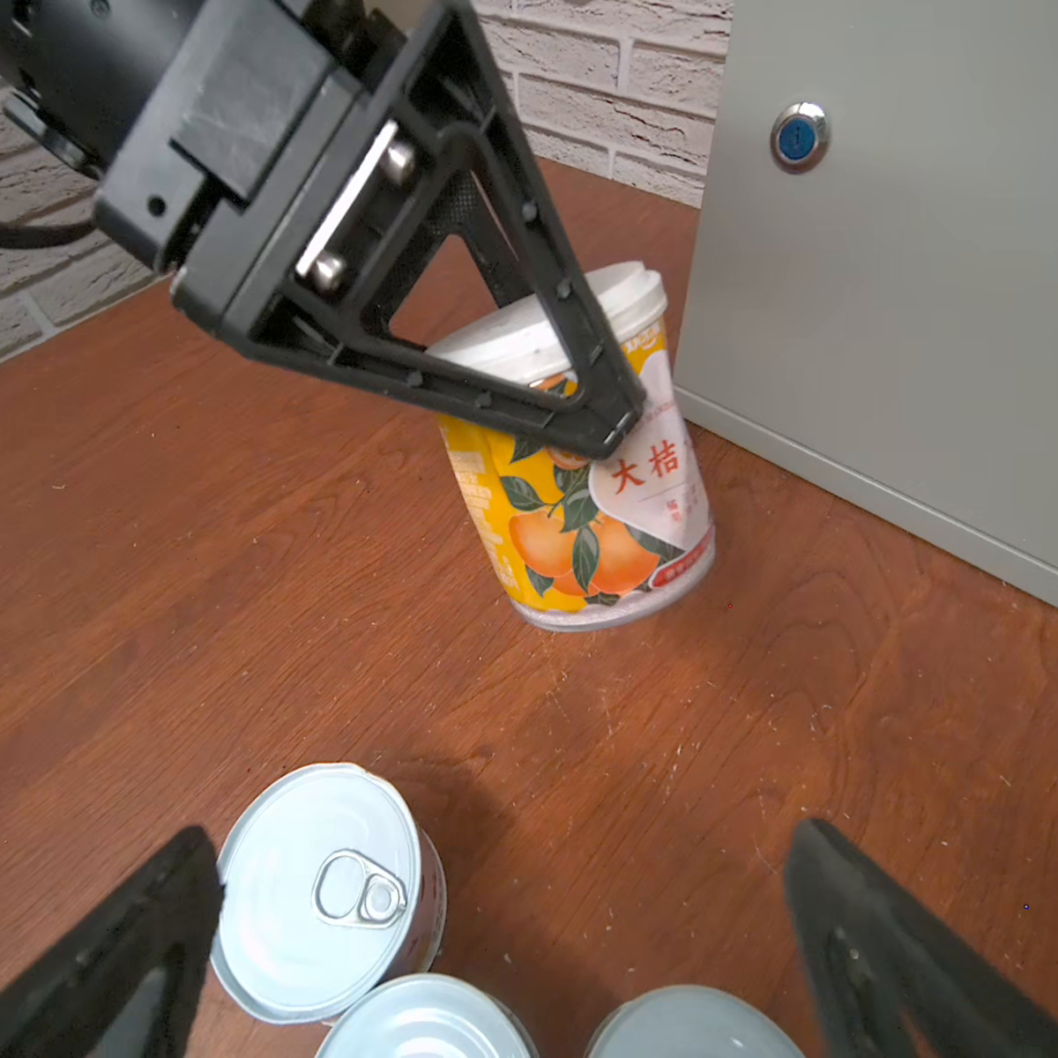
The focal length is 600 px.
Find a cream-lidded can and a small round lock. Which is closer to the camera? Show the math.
Cream-lidded can: pixel (332, 916), depth ≈ 20.0 cm
Small round lock: pixel (802, 126), depth ≈ 26.2 cm
Depths: 20.0 < 26.2
Answer: cream-lidded can
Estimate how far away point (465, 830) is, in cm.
26.9
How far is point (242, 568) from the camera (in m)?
0.369
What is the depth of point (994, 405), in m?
0.276
